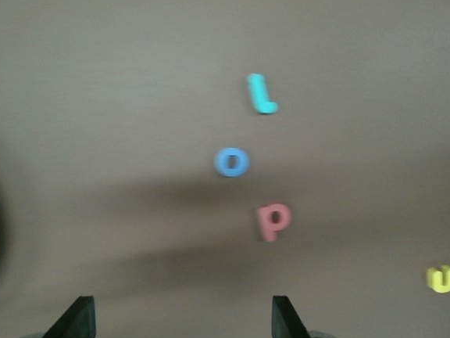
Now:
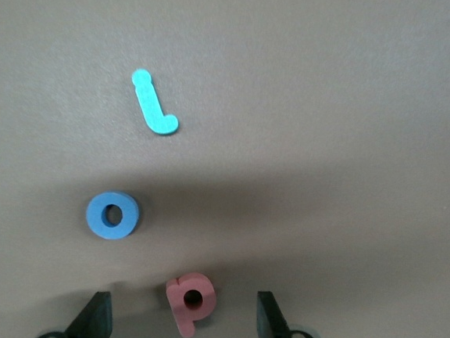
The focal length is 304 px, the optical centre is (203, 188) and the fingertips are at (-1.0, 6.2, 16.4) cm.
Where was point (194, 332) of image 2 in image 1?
[275, 238]
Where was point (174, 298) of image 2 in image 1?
[262, 215]
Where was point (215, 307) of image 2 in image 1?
[290, 223]
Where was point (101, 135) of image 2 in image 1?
[225, 112]
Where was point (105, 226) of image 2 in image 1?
[225, 168]
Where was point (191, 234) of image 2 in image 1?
[278, 177]
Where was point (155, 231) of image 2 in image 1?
[255, 174]
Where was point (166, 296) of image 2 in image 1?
[255, 213]
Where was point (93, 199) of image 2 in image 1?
[219, 150]
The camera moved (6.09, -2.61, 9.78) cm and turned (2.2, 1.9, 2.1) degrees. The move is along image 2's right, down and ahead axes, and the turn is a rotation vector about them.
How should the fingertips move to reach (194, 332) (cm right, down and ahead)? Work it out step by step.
Same point in image 1: (275, 238)
Lens distortion: small
Corrected for the turn = (275, 238) rotated by (-2.2, -1.9, -2.1) degrees = (267, 247)
Parallax in y = 247 - 332 = -85 px
Pixels from centre = 247 - 188 = 59 px
Depth = (focal length * move down - pixels from centre * move ahead) / parallax = (304 * (-2.61) - 59 * 9.78) / (-85) = (-793.44 - 577.02) / (-85) = -1370.46 / (-85) = 16.1 cm
Right of the camera = (x - centre x) * depth / focal length = (194 - 203) * 16.1 / 304 = -0.5 cm
Down from the camera = (y - centre y) * depth / focal length = (332 - 188) * 16.1 / 304 = 7.6 cm
From the fingertips = (right, down, depth) - fingertips = (-0.5, 7.6, 16.1) - (-1.0, 6.2, 16.4) = (0.5, 1.4, -0.3) cm
Would closing now pinch that exact spot? maybe
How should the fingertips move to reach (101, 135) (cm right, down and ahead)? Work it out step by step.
Same point in image 1: (225, 112)
Lens distortion: small
Corrected for the turn = (225, 112) rotated by (-2.2, -1.9, -2.1) degrees = (212, 124)
Parallax in x = 212 - 101 = 111 px
Pixels from centre = 212 - 203 = 9 px
Depth = (focal length * move right - pixels from centre * move ahead) / parallax = (304 * 6.09 - 9 * 9.78) / 111 = (1851.36 - 88.02) / 111 = 1763.34 / 111 = 15.9 cm
Right of the camera = (x - centre x) * depth / focal length = (101 - 203) * 15.9 / 304 = -5.3 cm
Down from the camera = (y - centre y) * depth / focal length = (135 - 188) * 15.9 / 304 = -2.8 cm
From the fingertips = (right, down, depth) - fingertips = (-5.3, -2.8, 15.9) - (-1.0, 6.2, 16.4) = (-4.3, -9.0, -0.5) cm
Would closing now pinch that exact spot? no
